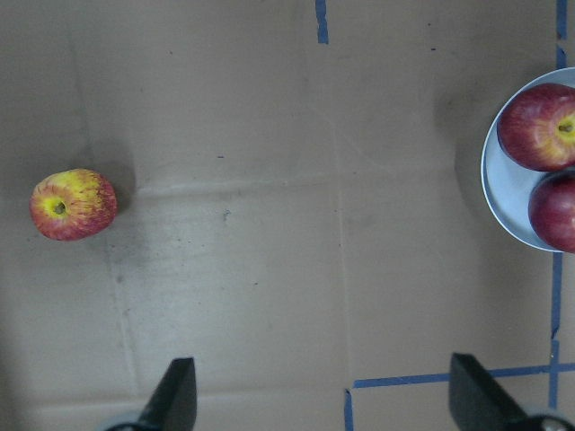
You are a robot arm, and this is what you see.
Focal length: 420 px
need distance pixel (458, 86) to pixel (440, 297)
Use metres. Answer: 0.222
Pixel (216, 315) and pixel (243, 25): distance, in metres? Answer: 0.302
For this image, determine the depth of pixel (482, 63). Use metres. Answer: 0.412
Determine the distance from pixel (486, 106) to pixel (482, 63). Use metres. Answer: 0.042
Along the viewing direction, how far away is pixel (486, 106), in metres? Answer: 0.419
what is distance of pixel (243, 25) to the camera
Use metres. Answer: 0.407
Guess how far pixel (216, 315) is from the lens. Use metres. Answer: 0.458
